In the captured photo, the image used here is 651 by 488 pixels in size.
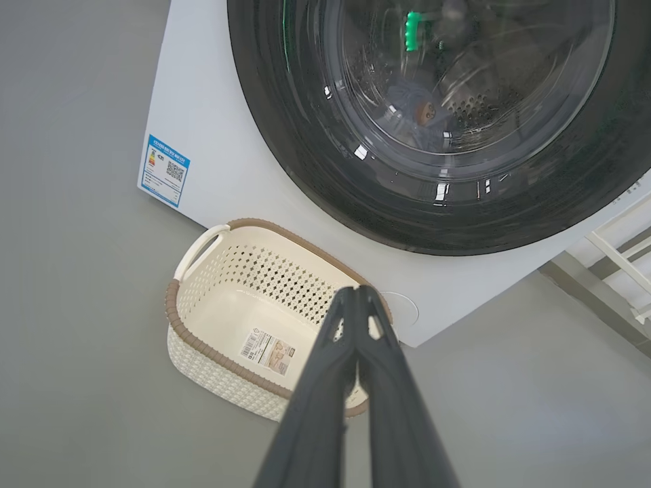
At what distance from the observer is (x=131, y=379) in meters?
0.42

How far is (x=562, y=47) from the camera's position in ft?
0.96

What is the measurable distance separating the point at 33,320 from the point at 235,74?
14.73 inches

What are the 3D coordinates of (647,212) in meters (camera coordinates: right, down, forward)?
(1.266, -0.123, 1.132)

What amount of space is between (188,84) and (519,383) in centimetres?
91.5

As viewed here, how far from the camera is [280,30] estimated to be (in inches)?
13.37

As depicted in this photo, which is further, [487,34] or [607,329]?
[607,329]

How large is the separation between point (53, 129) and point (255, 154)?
1.267ft

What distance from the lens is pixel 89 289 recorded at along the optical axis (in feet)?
1.52

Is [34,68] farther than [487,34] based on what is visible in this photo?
Yes

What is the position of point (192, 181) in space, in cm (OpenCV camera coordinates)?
(-20.3, -9.5, 52.9)

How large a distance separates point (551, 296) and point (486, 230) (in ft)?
3.54

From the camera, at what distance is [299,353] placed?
1.761 feet

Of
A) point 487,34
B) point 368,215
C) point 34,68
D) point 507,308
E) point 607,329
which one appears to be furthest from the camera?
point 607,329

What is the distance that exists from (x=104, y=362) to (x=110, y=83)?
22.91 inches

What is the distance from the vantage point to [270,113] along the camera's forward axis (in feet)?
1.28

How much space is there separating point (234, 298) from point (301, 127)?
298 millimetres

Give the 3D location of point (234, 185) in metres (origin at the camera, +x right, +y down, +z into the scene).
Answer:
(-0.134, -0.087, 0.508)

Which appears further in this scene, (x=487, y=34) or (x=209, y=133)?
(x=209, y=133)

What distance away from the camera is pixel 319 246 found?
537 millimetres

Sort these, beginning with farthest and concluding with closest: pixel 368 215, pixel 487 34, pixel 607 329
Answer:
1. pixel 607 329
2. pixel 368 215
3. pixel 487 34

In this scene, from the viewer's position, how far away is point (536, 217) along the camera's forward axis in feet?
1.19

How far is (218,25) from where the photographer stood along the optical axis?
1.215 feet
